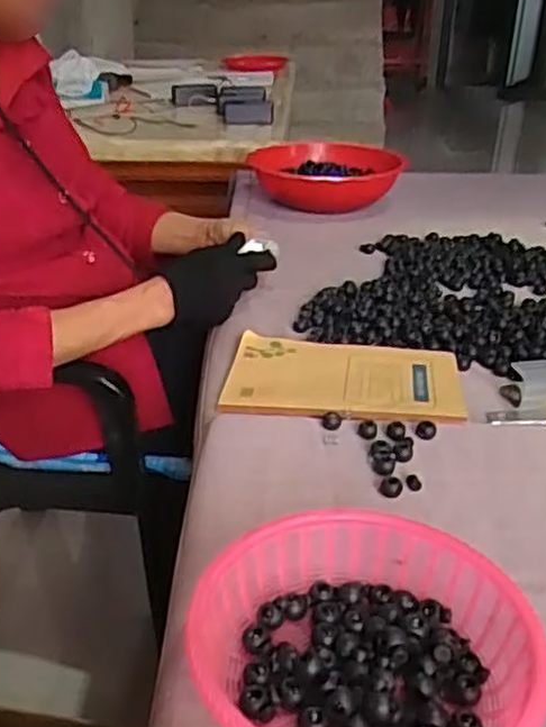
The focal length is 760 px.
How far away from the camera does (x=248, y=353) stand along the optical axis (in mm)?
760

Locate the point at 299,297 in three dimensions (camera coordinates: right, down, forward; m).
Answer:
(0.031, -0.078, 0.907)

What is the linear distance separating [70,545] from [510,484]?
1.067 metres

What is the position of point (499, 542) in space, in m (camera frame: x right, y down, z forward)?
(0.151, 0.120, 0.514)

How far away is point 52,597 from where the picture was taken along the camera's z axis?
56.64 inches

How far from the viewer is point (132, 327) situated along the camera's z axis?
818 mm

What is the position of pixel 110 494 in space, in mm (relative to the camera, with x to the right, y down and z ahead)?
(-200, 162, 931)

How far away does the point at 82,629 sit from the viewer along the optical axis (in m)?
1.420

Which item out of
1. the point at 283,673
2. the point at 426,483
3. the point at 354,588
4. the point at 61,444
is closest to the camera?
the point at 283,673

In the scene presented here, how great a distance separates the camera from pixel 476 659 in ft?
1.328

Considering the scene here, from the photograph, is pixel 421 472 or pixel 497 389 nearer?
pixel 421 472

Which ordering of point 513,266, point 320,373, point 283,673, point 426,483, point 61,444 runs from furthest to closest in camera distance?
point 513,266 > point 61,444 > point 320,373 > point 426,483 > point 283,673

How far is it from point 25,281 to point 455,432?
1.662ft

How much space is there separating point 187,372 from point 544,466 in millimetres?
448

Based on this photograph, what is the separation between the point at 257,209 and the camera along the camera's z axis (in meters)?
1.247

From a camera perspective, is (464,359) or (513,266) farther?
(513,266)

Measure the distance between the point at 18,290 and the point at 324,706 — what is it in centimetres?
62.7

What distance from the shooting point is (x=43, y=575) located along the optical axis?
1.444m

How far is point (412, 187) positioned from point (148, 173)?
87.3cm

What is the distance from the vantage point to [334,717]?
36.2cm

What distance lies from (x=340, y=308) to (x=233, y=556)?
48.8 centimetres

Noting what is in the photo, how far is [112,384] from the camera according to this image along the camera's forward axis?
794 millimetres

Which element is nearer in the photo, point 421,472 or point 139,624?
point 421,472
